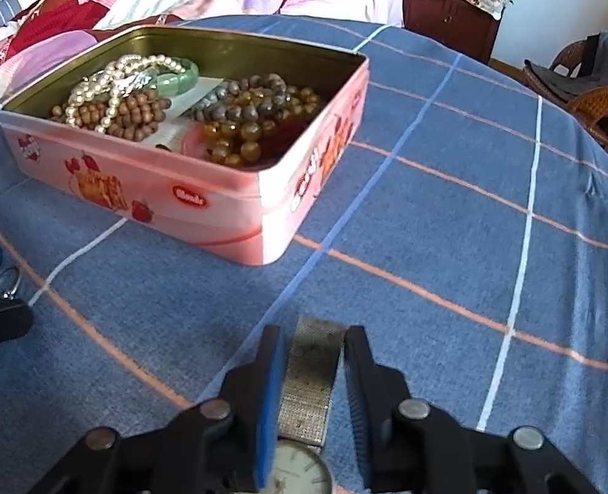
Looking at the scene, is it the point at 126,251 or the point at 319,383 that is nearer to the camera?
the point at 319,383

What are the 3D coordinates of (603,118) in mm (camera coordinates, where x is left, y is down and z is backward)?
(-811, -346, -747)

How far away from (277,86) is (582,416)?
0.22 meters

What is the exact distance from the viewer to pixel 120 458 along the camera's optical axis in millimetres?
64

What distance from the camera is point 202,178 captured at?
5.27 inches

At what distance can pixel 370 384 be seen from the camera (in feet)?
0.29

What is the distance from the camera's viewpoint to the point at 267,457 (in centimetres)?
7.2

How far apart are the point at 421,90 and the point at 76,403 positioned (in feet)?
1.01

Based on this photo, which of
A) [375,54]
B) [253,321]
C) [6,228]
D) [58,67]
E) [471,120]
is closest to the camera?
[253,321]

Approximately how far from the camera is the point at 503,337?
0.14 meters

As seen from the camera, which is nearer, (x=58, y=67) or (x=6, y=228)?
(x=6, y=228)

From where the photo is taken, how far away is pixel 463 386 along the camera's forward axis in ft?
0.42

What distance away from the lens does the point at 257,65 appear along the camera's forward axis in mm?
251

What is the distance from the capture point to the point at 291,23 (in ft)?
1.14

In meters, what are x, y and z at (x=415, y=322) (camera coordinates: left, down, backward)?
(-0.045, 0.030, -0.146)

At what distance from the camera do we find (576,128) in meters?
0.26

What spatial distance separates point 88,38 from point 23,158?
43.5 cm

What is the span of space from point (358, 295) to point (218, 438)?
0.09 meters

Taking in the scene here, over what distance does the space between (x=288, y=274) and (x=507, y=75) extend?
2329 mm

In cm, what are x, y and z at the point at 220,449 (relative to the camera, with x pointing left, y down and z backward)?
(1.8, 4.3, -7.1)

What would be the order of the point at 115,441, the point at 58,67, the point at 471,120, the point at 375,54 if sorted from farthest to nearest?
the point at 375,54, the point at 471,120, the point at 58,67, the point at 115,441

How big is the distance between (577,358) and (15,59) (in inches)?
30.75

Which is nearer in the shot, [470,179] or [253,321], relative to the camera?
[253,321]
